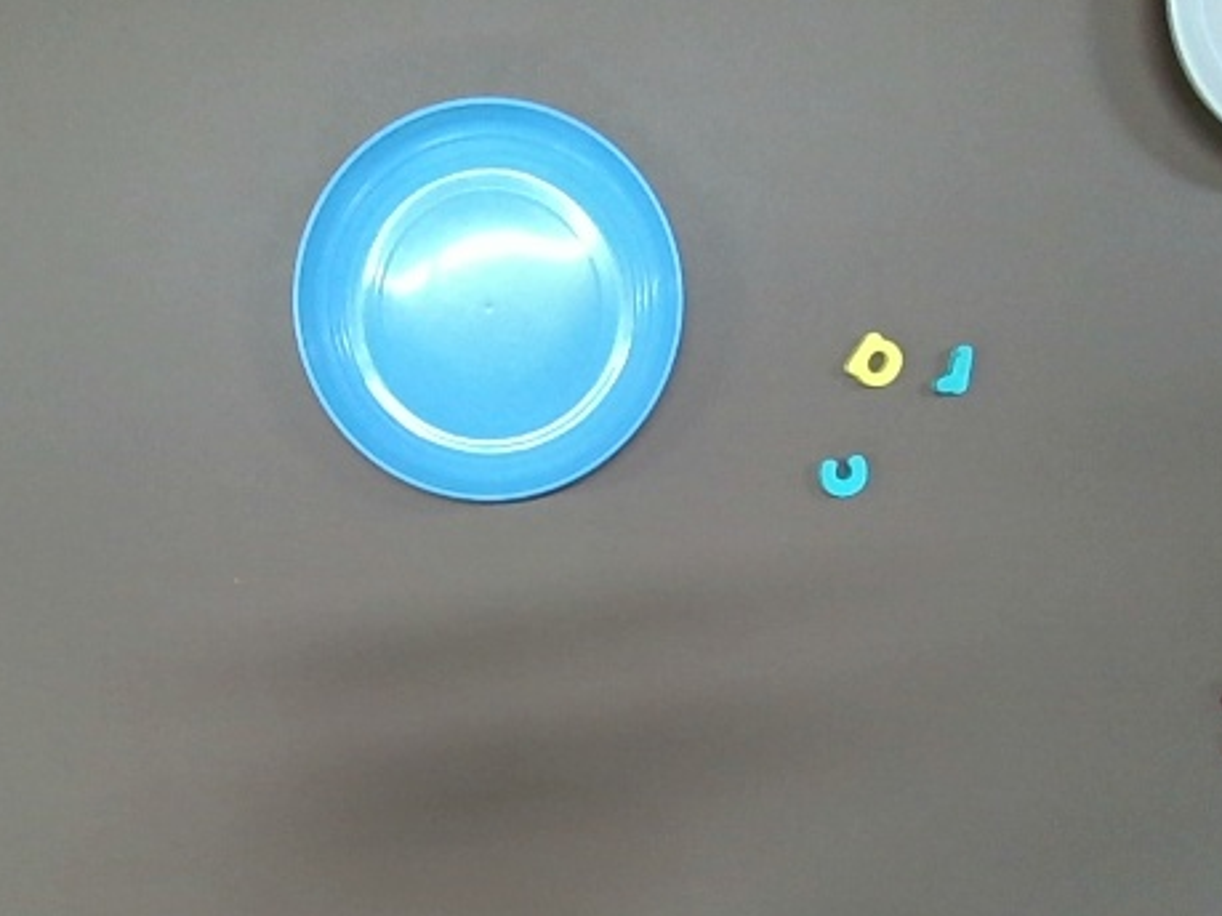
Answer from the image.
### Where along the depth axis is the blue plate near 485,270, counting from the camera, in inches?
21.1 in

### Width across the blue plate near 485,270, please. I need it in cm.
19.9 cm

